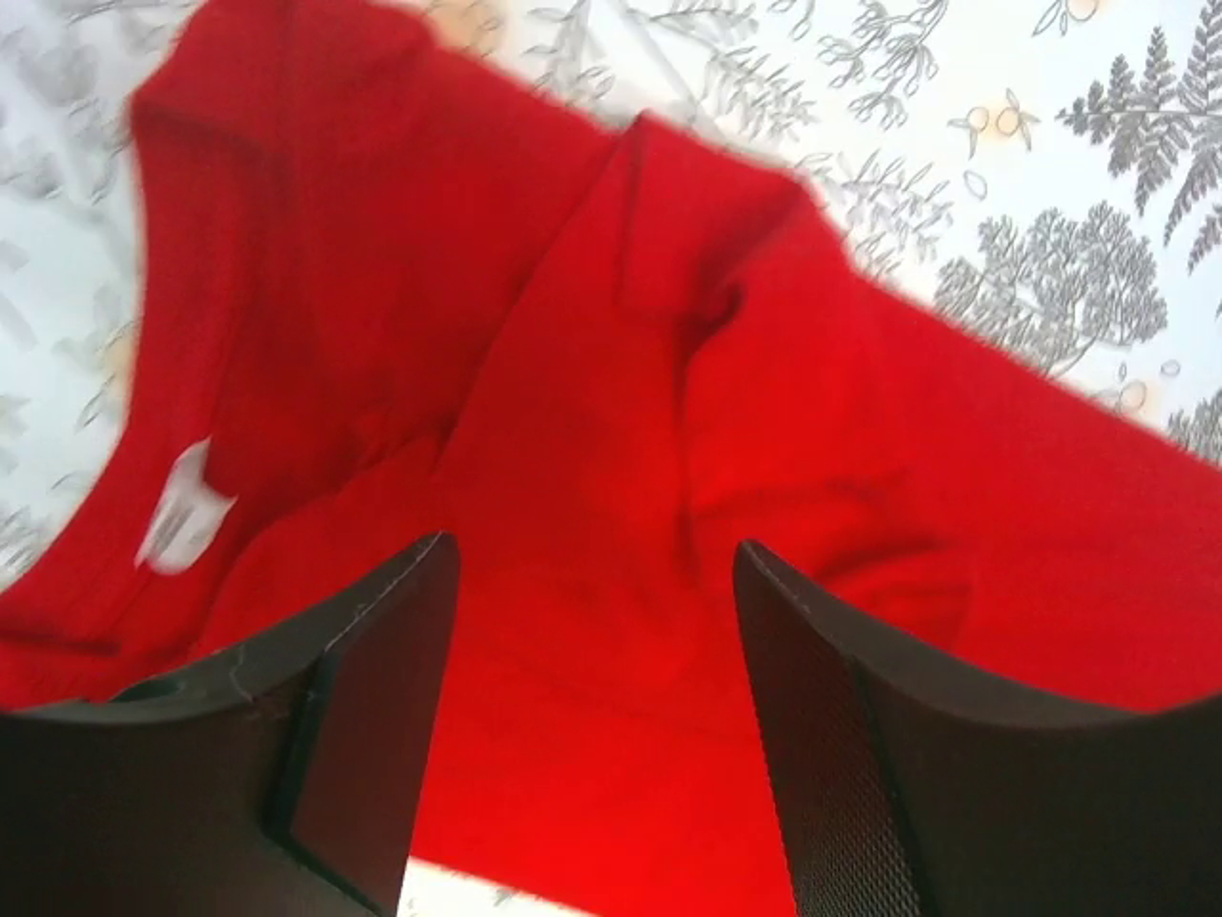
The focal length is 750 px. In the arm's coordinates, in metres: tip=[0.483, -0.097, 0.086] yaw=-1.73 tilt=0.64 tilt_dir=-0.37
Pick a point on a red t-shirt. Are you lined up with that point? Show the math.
Red t-shirt: pixel (464, 310)
Where the gripper would land if lowered vertically: (556, 471)
Offset right in the picture ≈ -0.023 m
Offset up in the picture ≈ 0.045 m
Picture right, in the arm's axes = (cos(yaw), sin(yaw)) = (cos(-1.73), sin(-1.73)) = (-0.159, -0.987)
Picture up, in the arm's axes = (-sin(yaw), cos(yaw)) = (0.987, -0.159)
Move = offset right × picture right + offset up × picture up = -0.023 × (-0.159, -0.987) + 0.045 × (0.987, -0.159) = (0.048, 0.016) m
Goal = tip + move = (0.483, -0.097) + (0.048, 0.016) = (0.531, -0.081) m
Distance to move = √(0.048² + 0.016²) = 0.051 m
Lined up (within 0.02 m)? 0.051 ≥ 0.02, so no
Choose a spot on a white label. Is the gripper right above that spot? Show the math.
White label: pixel (188, 516)
Where the gripper would land if lowered vertically: (556, 471)
Offset right in the picture ≈ -0.093 m
Offset up in the picture ≈ -0.004 m
Picture right, in the arm's axes = (cos(yaw), sin(yaw)) = (cos(-1.73), sin(-1.73)) = (-0.159, -0.987)
Picture up, in the arm's axes = (-sin(yaw), cos(yaw)) = (0.987, -0.159)
Move = offset right × picture right + offset up × picture up = -0.093 × (-0.159, -0.987) + (-0.004) × (0.987, -0.159) = (0.011, 0.092) m
Goal = tip + move = (0.483, -0.097) + (0.011, 0.092) = (0.494, -0.005) m
Distance to move = √(0.011² + 0.092²) = 0.093 m
Lined up (within 0.02 m)? 0.093 ≥ 0.02, so no
